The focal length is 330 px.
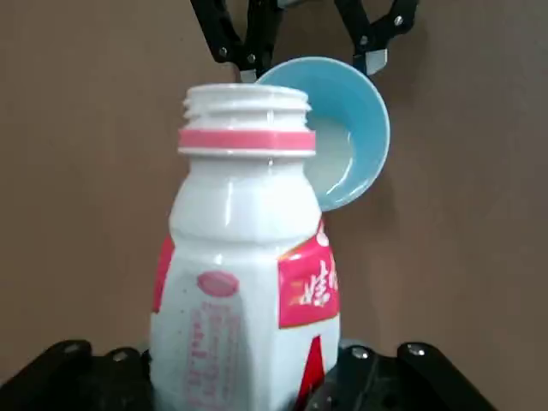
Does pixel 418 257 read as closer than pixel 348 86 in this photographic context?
No

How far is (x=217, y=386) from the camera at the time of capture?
0.278ft

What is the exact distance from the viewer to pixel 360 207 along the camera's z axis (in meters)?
0.238

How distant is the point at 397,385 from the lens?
0.091m

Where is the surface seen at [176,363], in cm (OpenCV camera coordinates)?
(-2.6, 4.1, 8.8)

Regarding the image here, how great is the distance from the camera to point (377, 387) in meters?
0.090

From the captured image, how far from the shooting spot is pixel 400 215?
23.5 centimetres

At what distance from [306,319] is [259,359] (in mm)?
16

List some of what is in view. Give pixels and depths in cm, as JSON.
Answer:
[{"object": "bottle", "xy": [247, 257], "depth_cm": 8.2}]

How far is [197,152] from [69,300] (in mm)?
243

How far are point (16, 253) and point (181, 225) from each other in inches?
10.24

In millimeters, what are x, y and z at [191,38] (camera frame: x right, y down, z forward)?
(-64, -132, 252)

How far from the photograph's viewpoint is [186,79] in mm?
252

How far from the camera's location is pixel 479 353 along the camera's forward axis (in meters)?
0.229

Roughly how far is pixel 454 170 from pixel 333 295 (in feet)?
0.597

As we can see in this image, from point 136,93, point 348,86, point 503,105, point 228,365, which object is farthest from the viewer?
point 136,93

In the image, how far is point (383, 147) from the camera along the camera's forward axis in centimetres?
16.3

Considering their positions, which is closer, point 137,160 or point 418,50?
point 418,50
